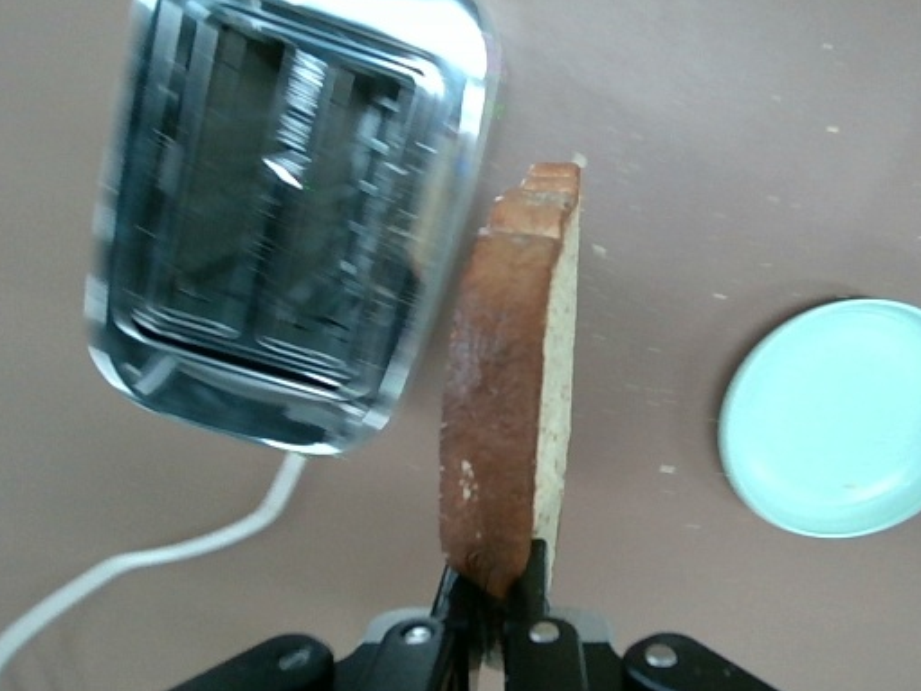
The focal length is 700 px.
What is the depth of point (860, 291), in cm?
52.9
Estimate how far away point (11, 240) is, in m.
0.494
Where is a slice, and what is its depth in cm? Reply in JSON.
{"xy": [516, 377], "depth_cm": 12.9}
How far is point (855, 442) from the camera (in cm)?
56.0
